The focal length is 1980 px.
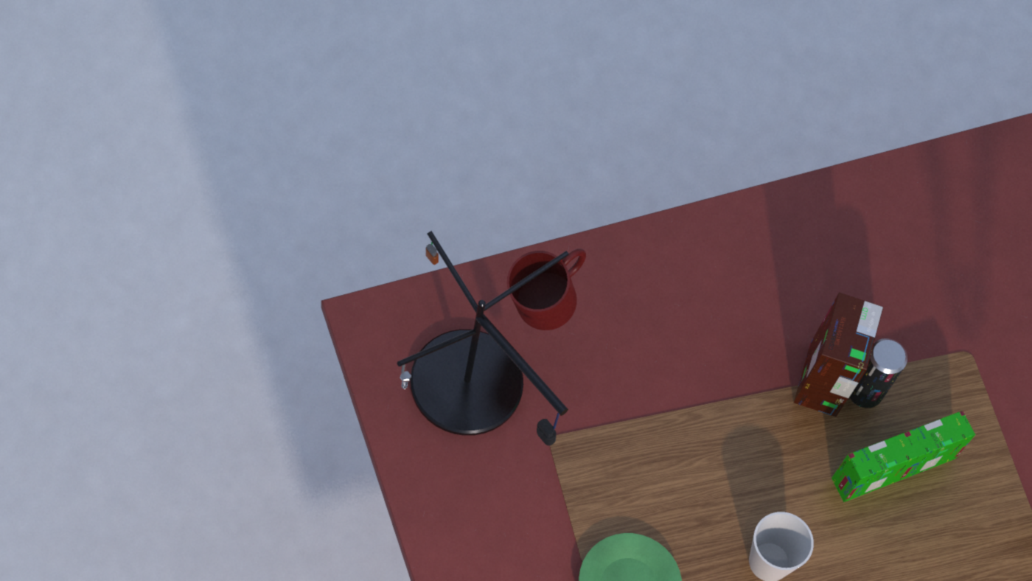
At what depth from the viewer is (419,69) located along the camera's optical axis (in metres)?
4.06

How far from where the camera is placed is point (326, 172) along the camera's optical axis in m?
3.93

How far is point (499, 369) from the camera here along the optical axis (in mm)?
2787

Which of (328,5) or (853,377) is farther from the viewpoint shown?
(328,5)

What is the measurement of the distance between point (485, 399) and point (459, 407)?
0.04m

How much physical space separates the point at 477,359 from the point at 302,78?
54.78 inches

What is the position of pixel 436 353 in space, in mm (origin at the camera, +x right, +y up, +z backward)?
(-113, -89, -2788)

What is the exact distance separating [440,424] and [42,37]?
1.67 metres

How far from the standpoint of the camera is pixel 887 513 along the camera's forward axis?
276.2 cm

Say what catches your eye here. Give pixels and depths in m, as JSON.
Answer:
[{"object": "mug", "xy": [545, 289], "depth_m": 2.724}]

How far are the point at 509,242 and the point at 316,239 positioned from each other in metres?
0.38

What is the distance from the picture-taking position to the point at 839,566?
2.72 metres

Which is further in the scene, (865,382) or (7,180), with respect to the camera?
(7,180)

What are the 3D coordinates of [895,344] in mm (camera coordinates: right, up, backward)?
(524, -75, -2727)

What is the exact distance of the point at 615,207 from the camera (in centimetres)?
396.2

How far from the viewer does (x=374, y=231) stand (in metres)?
3.89

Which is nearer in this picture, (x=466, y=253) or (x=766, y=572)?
(x=766, y=572)

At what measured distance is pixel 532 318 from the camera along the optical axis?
265.7 cm
